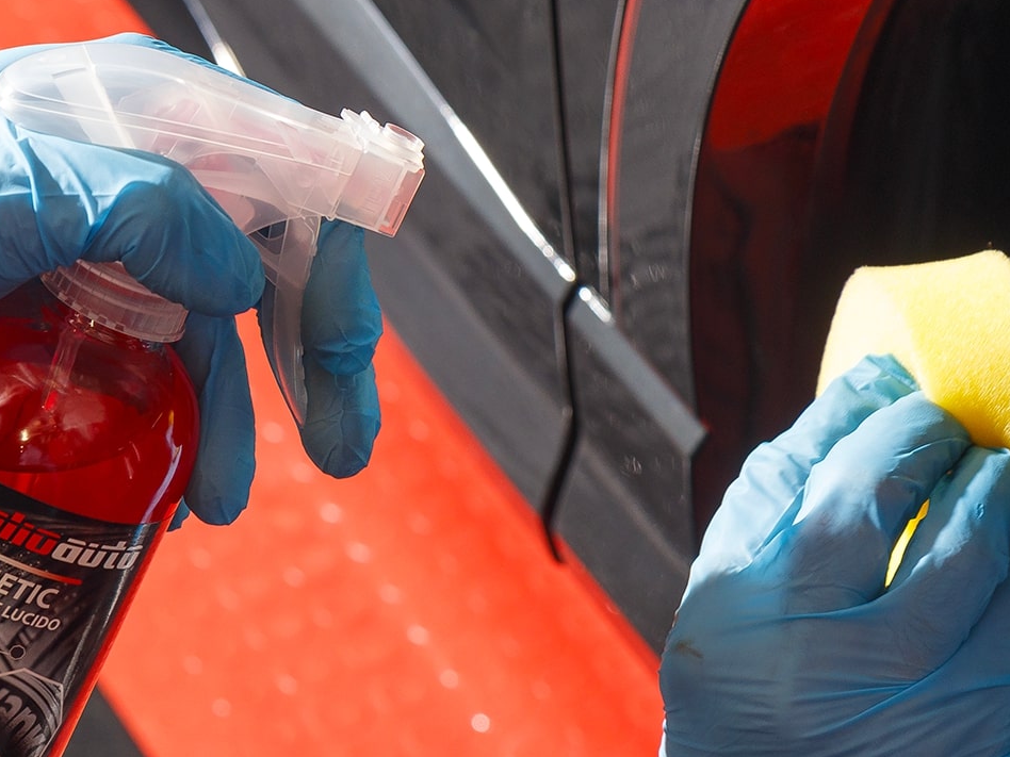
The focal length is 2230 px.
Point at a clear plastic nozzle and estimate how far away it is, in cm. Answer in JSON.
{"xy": [228, 157], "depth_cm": 49.9}
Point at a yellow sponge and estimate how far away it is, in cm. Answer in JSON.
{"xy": [971, 376], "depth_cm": 50.8}
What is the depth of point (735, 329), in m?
0.600
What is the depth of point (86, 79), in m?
0.496
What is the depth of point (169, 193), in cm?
48.4
